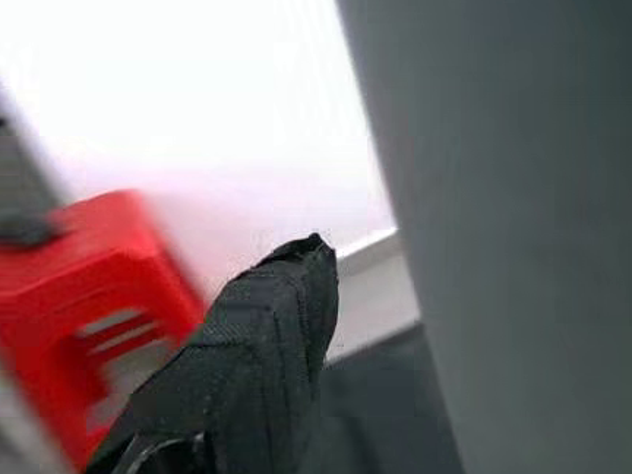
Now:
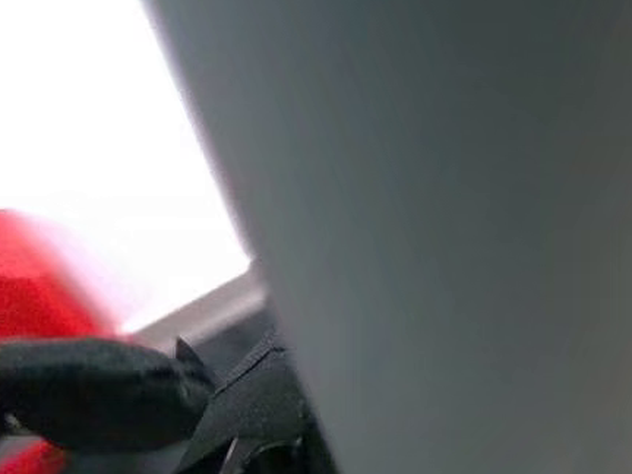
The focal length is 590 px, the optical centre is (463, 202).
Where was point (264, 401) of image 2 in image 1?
on the gripper
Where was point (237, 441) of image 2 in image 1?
on the gripper
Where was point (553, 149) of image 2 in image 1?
out of view
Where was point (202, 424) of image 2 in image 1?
on the gripper
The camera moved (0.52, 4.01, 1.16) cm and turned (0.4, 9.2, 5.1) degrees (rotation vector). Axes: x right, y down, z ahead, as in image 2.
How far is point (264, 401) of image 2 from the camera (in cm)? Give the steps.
In image 1: it moves with the camera, so can't triangulate
Estimated depth ≈ 6.7 cm
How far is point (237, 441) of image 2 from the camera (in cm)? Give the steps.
In image 1: it moves with the camera, so can't triangulate
Estimated depth ≈ 6.3 cm
